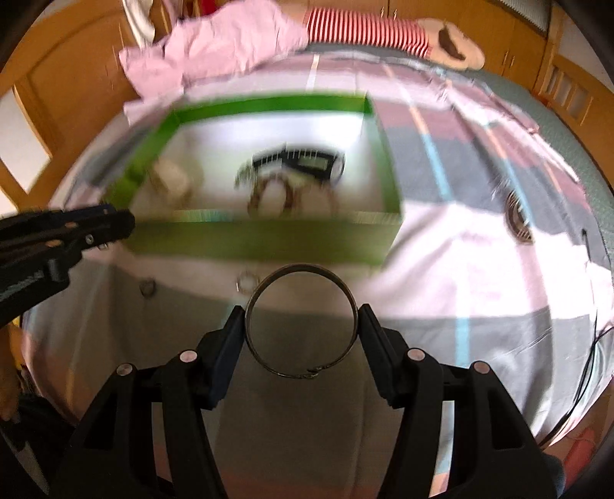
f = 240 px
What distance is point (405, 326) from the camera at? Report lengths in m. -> 0.182 m
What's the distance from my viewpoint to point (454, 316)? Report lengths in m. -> 0.181 m
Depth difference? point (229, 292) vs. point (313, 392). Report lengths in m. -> 0.046 m
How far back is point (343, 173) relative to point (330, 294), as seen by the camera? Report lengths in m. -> 0.068 m
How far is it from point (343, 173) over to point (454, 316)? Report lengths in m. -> 0.199 m
